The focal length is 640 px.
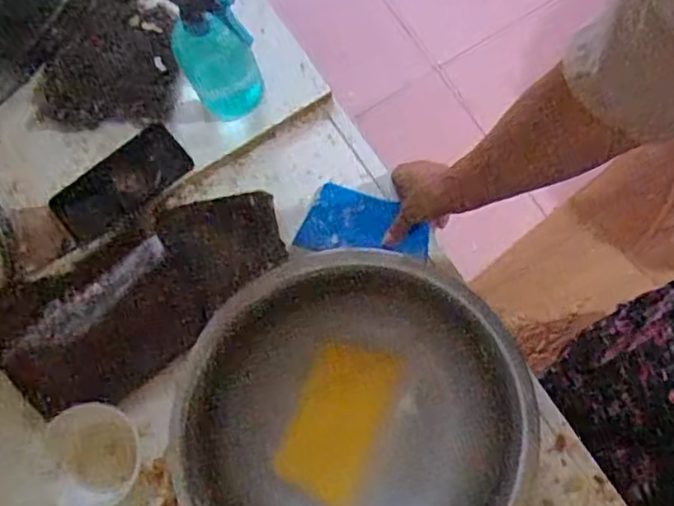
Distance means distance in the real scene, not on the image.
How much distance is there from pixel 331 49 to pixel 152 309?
2.964 feet

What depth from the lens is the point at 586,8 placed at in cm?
142.4

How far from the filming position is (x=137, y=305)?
2.398ft

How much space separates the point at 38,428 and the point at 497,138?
565 mm

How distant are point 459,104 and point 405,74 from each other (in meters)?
0.153

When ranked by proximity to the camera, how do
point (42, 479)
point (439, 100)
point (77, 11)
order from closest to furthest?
point (42, 479) < point (77, 11) < point (439, 100)

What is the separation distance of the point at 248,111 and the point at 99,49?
18.1 cm

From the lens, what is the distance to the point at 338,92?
4.680 feet

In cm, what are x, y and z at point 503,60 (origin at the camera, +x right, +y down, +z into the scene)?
(38.3, -43.6, 144.9)

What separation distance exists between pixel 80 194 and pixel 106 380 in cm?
21.1

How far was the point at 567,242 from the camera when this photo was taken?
1277 mm

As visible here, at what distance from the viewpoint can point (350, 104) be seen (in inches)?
56.66

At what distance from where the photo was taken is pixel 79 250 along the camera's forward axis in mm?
740

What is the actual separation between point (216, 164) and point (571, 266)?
0.803 metres

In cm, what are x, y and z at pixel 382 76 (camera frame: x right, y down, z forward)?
(10.6, -38.8, 143.1)

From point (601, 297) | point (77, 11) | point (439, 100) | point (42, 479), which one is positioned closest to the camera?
point (42, 479)

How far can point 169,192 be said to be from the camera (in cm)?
76.4

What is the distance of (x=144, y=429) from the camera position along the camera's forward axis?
0.698m

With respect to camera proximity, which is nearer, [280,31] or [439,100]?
[280,31]

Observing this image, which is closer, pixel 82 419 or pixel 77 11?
pixel 82 419

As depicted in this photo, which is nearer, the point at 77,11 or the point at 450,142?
the point at 77,11

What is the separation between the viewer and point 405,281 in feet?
2.175

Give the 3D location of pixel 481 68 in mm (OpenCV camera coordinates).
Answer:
(333, -418, 1455)
